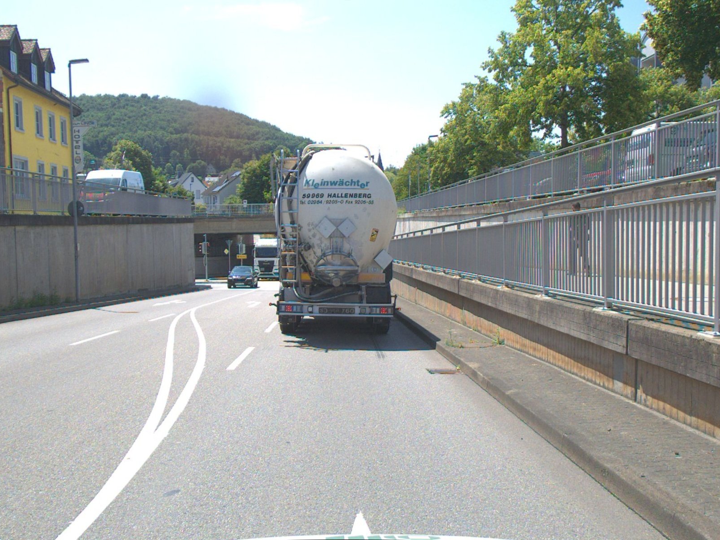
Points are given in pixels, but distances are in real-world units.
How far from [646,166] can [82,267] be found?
20.5 metres

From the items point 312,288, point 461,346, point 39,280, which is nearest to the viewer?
point 461,346

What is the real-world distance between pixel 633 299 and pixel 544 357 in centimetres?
302

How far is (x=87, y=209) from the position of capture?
2839cm

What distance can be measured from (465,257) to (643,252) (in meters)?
9.85

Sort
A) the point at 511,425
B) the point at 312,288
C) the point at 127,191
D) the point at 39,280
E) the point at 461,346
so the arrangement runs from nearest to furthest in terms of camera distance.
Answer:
the point at 511,425 < the point at 461,346 < the point at 312,288 < the point at 39,280 < the point at 127,191

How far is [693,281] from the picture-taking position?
6.44 m

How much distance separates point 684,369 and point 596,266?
8.78 ft

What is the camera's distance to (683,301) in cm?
668

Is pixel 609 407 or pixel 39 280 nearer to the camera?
pixel 609 407

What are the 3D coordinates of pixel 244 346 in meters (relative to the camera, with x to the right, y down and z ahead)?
(-2.21, 1.38, 13.79)

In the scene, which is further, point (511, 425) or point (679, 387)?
point (511, 425)

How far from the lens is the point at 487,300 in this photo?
46.5 ft

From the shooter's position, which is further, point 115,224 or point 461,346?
point 115,224

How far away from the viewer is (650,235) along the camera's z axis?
23.9 feet

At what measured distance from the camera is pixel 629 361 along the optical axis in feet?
25.1

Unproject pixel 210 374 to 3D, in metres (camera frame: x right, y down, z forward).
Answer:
(-2.10, 1.40, 10.17)

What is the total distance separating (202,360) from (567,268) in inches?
228

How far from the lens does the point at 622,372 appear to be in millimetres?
7873

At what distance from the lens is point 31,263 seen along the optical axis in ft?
74.9

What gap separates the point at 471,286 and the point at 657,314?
8.04 metres

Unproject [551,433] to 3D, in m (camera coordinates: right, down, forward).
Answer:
(1.72, 1.40, 6.58)

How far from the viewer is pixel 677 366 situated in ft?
20.9
